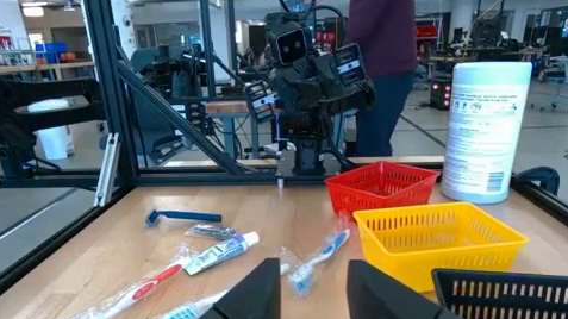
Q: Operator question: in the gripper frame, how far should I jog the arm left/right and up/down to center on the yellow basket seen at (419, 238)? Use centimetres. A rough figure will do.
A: 16 right, 14 down
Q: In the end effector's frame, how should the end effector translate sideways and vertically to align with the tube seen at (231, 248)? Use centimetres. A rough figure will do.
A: 7 left, 16 down
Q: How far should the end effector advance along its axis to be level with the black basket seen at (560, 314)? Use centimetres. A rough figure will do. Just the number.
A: 19
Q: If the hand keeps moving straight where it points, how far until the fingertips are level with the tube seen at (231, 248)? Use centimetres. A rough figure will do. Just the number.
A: 34
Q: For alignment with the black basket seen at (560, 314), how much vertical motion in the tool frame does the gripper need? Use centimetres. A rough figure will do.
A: 15 down
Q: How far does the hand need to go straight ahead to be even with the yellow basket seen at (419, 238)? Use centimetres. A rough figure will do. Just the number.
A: 33
